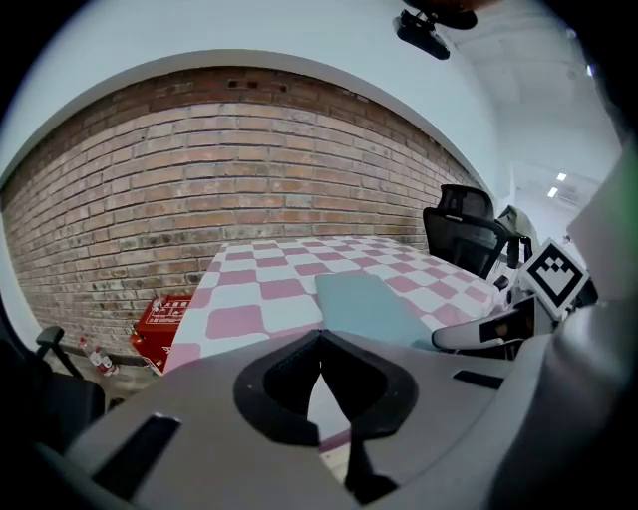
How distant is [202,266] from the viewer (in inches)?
20.41

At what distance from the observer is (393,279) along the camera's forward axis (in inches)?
13.74

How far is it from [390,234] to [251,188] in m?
0.78

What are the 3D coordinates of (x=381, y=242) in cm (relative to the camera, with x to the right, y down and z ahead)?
(29.6, -6.6, 67.2)

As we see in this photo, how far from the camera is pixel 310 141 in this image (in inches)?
20.14

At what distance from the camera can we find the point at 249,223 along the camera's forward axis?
0.54 m

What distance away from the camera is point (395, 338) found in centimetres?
17.9

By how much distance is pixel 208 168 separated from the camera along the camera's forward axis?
0.41m

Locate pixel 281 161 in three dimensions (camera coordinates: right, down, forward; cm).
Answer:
(-13.7, -35.8, 50.4)

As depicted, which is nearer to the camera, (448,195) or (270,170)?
(270,170)

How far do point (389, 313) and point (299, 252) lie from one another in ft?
1.08

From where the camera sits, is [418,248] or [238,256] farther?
[418,248]

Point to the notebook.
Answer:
[364, 305]

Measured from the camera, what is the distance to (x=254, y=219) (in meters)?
0.54

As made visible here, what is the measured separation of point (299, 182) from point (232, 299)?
49.3cm

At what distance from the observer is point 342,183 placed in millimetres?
628

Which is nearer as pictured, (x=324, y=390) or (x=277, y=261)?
(x=324, y=390)

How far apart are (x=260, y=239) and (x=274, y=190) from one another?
19.9 centimetres
